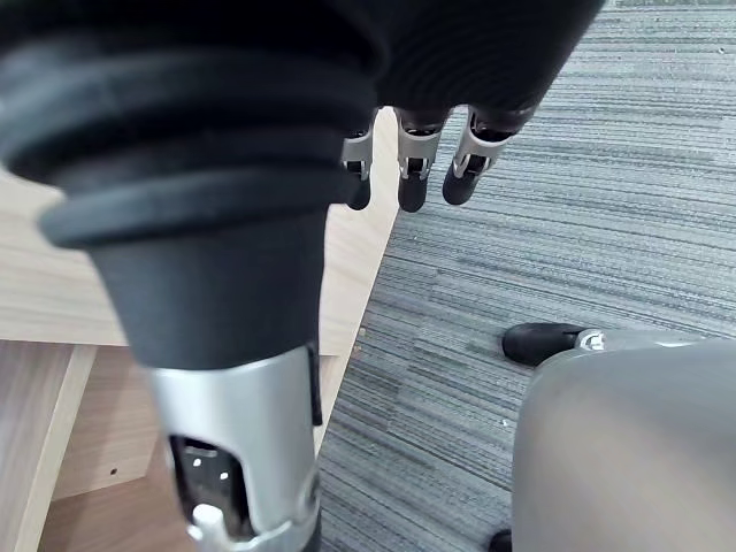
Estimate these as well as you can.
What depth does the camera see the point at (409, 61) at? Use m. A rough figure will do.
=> Maybe 0.07 m.
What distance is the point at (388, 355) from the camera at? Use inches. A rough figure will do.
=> The point at (388, 355) sits about 26 in away.
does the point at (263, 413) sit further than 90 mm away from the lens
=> no
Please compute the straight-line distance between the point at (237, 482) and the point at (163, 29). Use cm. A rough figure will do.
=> I get 7 cm.
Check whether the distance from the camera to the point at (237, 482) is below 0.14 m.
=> yes
